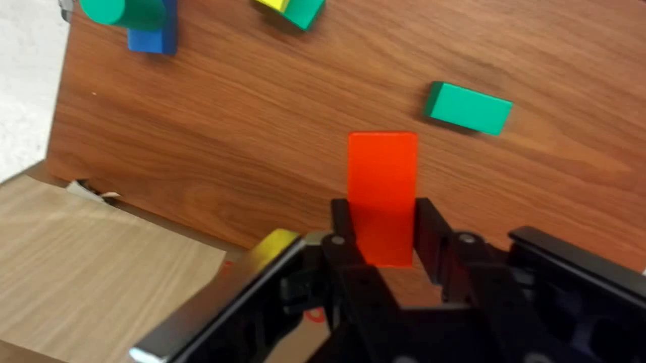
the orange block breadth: 1.1 in
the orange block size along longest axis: 2.3 in
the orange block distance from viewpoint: 6.3 in
